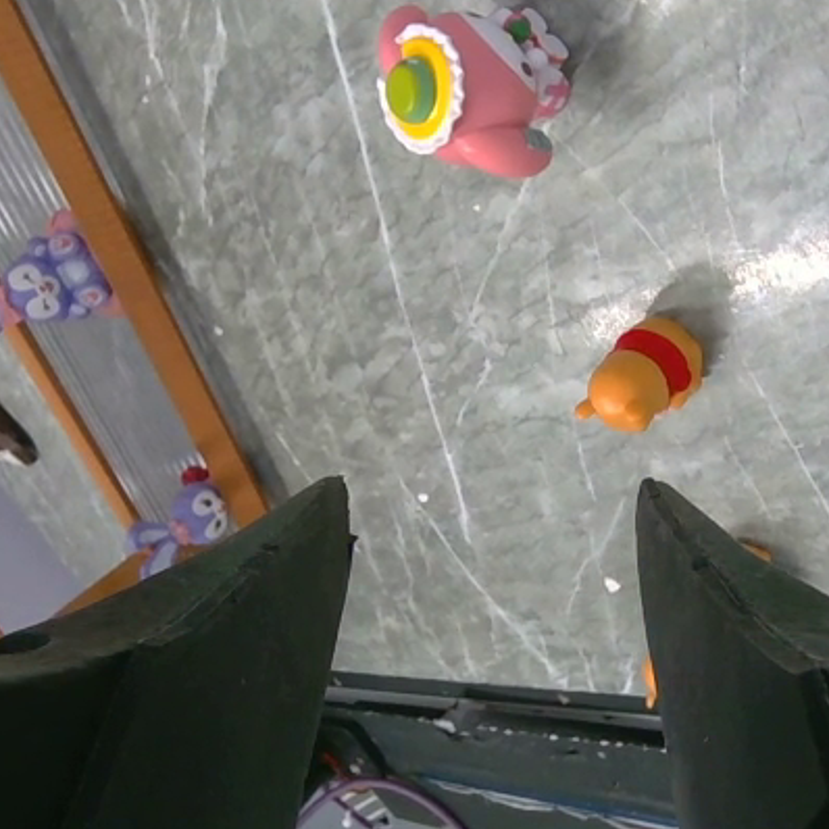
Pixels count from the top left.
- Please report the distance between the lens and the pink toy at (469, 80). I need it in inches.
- Looks like 8.4in.
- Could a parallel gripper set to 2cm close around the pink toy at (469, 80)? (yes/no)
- No
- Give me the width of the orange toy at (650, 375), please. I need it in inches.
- 1.0in
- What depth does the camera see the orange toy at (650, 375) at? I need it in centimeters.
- Estimated at 25.8cm.
